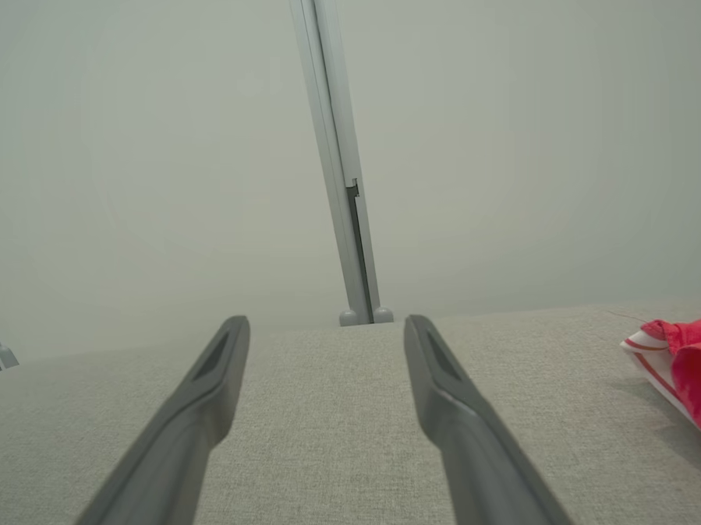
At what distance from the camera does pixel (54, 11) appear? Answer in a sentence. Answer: Pixel (54, 11) sits about 66.8 centimeters away.
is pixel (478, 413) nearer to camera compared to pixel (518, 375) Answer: yes
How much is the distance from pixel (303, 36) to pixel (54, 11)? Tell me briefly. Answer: About 46.8 centimeters apart.
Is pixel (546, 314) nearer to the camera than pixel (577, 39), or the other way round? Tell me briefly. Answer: Pixel (546, 314), by the look of it.
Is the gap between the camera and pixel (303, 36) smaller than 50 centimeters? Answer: no
